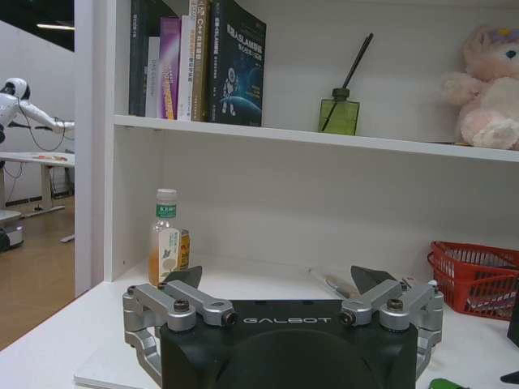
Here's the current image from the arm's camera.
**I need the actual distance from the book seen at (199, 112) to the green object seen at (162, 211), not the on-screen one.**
Roughly 20.6 cm

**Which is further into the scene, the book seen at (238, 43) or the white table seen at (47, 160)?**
The white table

